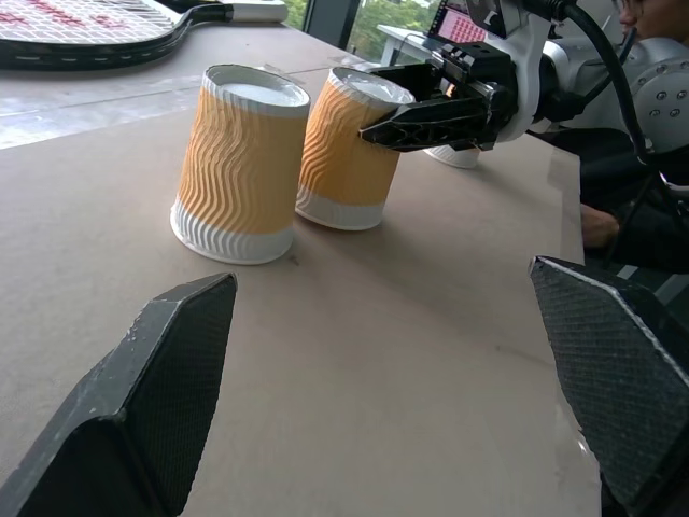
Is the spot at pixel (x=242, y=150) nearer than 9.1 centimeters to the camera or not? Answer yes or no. no
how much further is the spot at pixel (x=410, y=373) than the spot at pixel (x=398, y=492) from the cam The camera's distance to the spot at pixel (x=410, y=373) is greater than its distance to the spot at pixel (x=398, y=492) by 4.8 centimeters.
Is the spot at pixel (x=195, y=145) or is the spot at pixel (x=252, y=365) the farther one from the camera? Given the spot at pixel (x=195, y=145) and the spot at pixel (x=252, y=365), the farther one from the lens is the spot at pixel (x=195, y=145).
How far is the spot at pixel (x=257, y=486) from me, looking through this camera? The z-distance from the camera to the spot at pixel (x=257, y=486) is 13.8 centimeters.
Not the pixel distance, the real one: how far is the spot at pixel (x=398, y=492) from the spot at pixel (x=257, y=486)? distance from the spot at pixel (x=398, y=492) to the spot at pixel (x=257, y=486) is roughly 5.0 centimeters
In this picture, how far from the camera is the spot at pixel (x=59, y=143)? The spot at pixel (x=59, y=143) lies at roughly 25.6 centimeters from the camera.
